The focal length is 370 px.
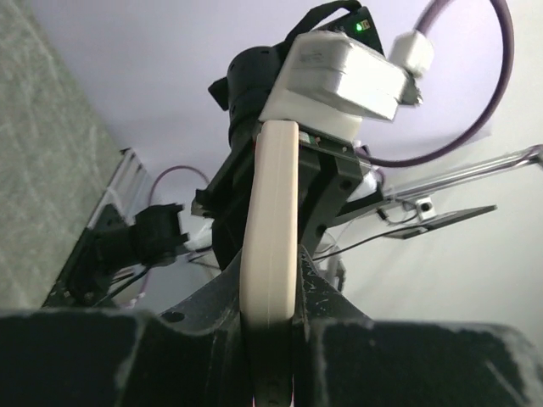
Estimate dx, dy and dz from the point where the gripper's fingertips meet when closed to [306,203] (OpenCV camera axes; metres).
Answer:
(0.017, -0.018, 0.060)

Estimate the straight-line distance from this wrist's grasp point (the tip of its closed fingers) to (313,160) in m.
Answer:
0.062

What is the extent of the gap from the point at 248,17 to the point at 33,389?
2.410 feet

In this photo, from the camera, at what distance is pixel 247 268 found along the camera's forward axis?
84 mm

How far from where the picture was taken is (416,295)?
1.399 metres

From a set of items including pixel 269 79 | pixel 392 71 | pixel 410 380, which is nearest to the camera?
pixel 410 380

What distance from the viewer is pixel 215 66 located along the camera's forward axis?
71.9 centimetres

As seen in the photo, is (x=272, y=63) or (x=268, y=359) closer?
(x=268, y=359)

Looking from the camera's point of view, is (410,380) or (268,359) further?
(268,359)

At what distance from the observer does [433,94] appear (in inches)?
33.33

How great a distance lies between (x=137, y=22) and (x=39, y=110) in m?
0.237

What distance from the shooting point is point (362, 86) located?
155mm

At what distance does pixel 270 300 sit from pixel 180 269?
833mm

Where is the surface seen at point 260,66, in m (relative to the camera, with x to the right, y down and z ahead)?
(-0.007, -0.100, 0.269)

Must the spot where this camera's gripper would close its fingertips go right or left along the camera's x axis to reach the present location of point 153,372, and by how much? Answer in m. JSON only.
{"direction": "left", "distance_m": 0.017}

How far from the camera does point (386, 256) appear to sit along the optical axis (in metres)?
1.258

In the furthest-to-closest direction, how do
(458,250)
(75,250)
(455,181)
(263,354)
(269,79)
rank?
(458,250)
(455,181)
(75,250)
(269,79)
(263,354)

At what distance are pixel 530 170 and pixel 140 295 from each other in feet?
3.691

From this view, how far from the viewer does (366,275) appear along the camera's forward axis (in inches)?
51.25

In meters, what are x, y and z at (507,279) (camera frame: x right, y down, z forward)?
(0.941, 0.302, 1.390)

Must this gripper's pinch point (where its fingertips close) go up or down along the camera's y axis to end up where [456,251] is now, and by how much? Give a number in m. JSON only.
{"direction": "down", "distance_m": 0.154}

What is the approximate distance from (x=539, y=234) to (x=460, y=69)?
80.7cm

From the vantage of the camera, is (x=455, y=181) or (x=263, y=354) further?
(x=455, y=181)

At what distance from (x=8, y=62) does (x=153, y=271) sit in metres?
0.419

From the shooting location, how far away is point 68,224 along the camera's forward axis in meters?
0.547

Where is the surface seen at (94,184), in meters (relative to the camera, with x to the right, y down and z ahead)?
(-0.302, -0.033, 0.644)

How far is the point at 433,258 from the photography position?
4.211 feet
